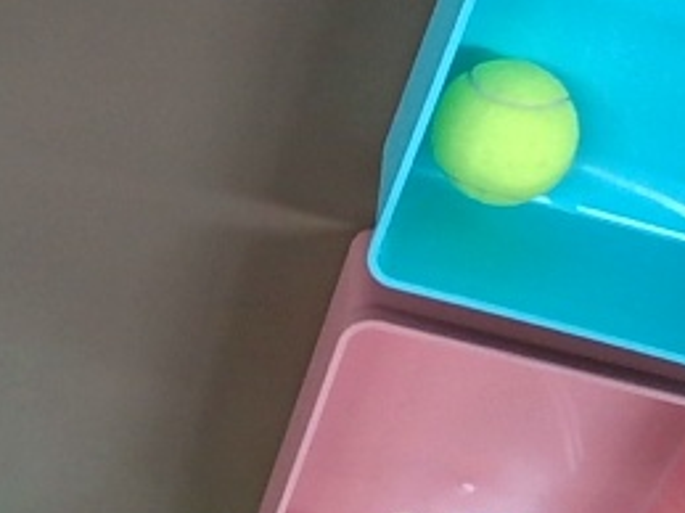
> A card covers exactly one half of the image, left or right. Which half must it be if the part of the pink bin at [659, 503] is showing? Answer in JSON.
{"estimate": "left"}
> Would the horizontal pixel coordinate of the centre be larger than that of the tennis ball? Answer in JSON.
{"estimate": "no"}
